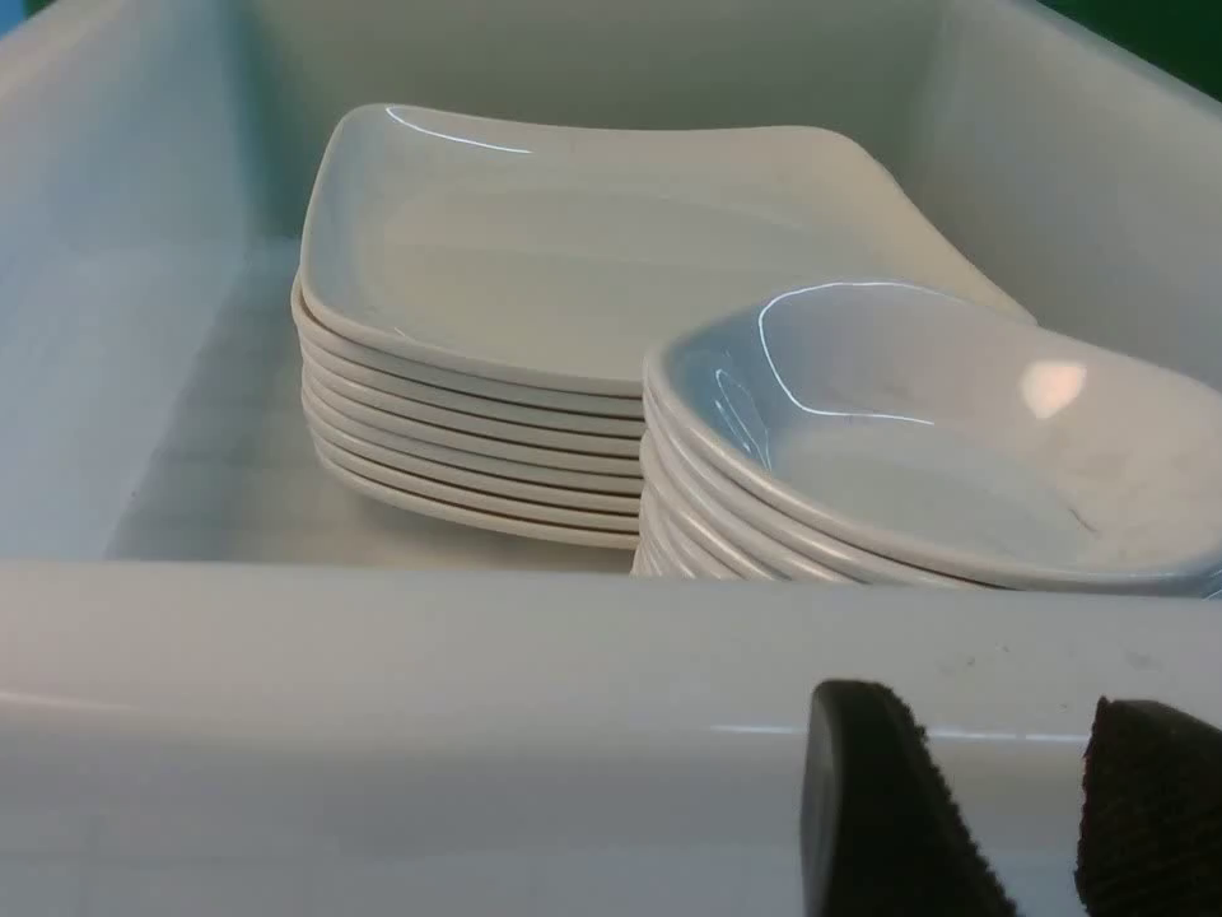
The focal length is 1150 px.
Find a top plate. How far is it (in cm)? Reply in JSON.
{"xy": [525, 246], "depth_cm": 45.3}
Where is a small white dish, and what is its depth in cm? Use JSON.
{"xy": [983, 447], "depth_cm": 28.8}
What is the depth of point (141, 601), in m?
0.140
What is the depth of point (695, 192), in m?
0.501
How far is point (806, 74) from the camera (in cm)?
57.3
